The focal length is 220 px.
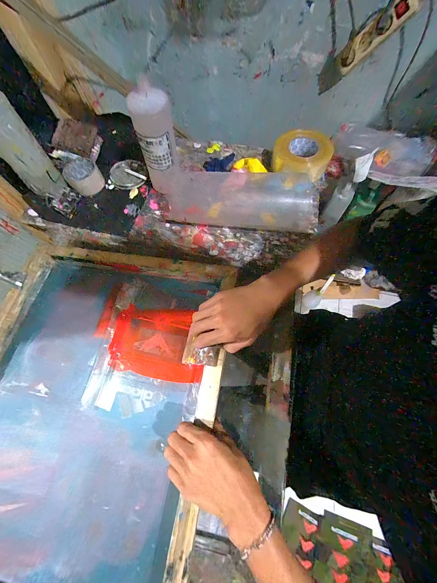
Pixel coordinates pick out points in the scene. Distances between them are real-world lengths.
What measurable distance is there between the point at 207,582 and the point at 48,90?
48.69 inches

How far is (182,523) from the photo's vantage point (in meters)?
0.293

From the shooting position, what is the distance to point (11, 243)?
55.6 cm

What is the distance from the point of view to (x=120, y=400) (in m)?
0.390

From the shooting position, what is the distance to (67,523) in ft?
1.091

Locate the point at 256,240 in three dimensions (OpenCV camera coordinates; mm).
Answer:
(94, -125, 539)

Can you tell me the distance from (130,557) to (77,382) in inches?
10.53

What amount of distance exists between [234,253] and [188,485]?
16.74 inches

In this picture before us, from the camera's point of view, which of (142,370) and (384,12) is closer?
(142,370)

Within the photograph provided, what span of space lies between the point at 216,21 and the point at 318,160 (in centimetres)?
39.9

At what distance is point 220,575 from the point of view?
332 mm

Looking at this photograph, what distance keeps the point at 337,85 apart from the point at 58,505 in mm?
1306

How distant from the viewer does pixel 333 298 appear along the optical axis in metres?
1.179

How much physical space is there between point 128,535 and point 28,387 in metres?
0.303

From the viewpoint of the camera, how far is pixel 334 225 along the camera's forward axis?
781 millimetres

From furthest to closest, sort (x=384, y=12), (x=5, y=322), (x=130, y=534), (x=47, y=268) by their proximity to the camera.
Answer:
(x=384, y=12), (x=47, y=268), (x=5, y=322), (x=130, y=534)

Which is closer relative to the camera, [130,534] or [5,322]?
[130,534]

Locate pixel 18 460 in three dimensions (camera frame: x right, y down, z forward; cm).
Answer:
(-33.7, 28.6, 37.1)

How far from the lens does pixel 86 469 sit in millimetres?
361

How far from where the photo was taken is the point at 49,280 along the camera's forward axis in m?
0.496

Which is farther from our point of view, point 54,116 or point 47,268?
point 54,116

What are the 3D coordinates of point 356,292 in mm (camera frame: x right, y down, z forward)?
(727, 3, 1153)

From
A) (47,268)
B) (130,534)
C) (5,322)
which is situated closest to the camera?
(130,534)
